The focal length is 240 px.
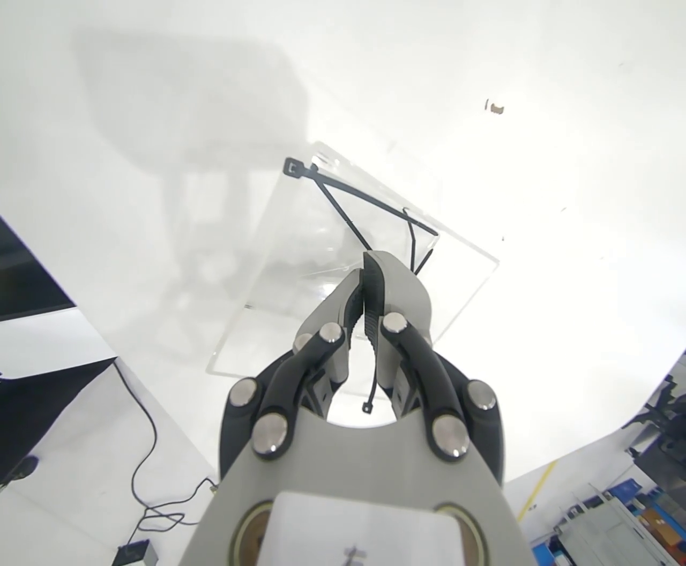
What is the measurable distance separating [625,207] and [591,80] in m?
0.102

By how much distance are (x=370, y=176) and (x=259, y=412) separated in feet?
0.339

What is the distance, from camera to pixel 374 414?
20.8cm

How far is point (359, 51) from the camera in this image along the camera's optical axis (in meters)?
0.095

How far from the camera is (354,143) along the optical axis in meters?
0.109

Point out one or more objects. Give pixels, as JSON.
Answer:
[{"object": "clear plate", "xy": [461, 279]}, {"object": "thin black plastic zip tie", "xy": [292, 167]}]

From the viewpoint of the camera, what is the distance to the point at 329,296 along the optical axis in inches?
4.10

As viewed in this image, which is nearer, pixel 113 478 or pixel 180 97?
pixel 180 97

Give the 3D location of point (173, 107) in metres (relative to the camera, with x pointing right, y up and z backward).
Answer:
(-0.070, 0.057, -0.087)

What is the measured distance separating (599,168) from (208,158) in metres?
0.222

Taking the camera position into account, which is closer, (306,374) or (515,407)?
(306,374)

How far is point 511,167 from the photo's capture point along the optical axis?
136 millimetres

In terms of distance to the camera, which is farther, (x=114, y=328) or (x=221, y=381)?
(x=221, y=381)

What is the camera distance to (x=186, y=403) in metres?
0.147

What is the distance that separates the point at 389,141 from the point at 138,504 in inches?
73.58

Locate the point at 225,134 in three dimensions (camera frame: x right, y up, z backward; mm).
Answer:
(-55, 52, -95)

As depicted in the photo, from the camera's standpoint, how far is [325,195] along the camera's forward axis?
0.379 feet

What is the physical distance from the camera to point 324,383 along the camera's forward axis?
7.9cm
